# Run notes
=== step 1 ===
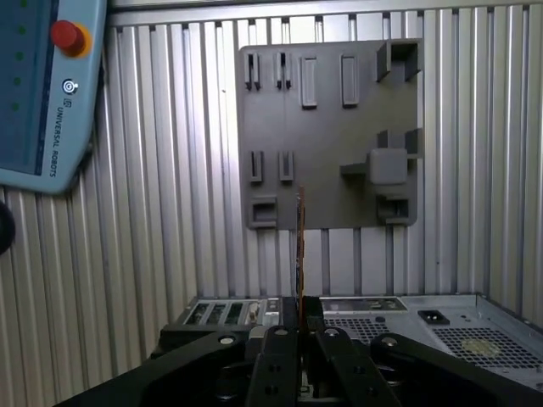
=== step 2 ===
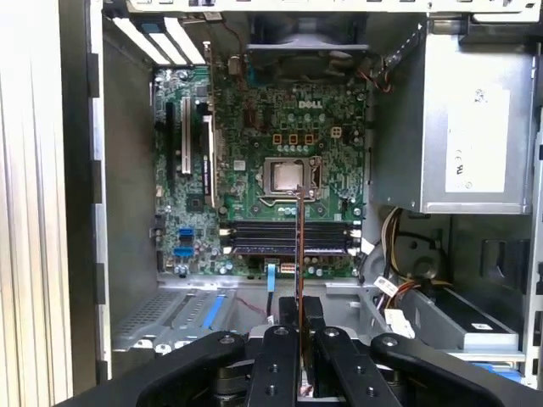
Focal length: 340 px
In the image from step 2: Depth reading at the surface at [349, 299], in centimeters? 41.4 centimeters
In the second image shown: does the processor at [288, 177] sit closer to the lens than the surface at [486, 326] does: no
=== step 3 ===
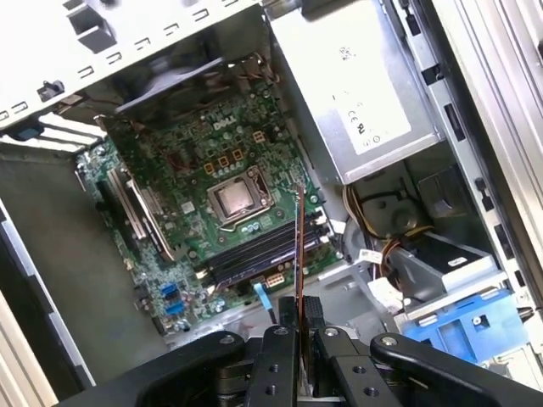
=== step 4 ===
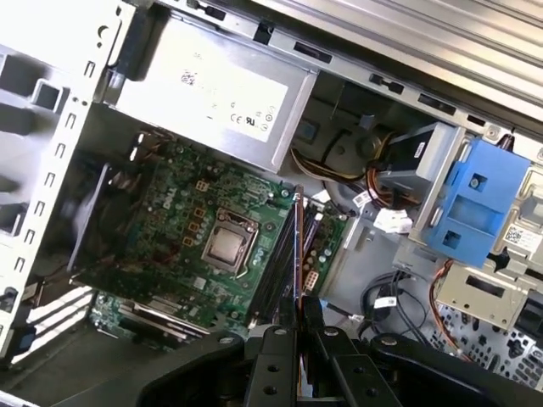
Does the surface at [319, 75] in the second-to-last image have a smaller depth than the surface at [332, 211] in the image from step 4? yes
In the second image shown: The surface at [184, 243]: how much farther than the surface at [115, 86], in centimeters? 9.0 centimeters
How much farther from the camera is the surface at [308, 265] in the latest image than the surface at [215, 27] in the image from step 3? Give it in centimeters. 15.4 centimeters
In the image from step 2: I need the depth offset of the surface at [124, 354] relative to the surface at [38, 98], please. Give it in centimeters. -14.1 centimeters
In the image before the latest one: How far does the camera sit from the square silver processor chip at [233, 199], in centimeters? 38.7 centimeters
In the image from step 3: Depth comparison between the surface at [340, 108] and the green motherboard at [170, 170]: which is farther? the green motherboard at [170, 170]
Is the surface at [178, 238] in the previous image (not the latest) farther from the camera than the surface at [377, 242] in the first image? no
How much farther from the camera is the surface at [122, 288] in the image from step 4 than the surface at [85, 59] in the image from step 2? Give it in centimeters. 11.0 centimeters
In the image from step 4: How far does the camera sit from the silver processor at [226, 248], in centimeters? 38.9 centimeters
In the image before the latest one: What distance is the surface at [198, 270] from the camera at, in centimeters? 38.1 centimeters
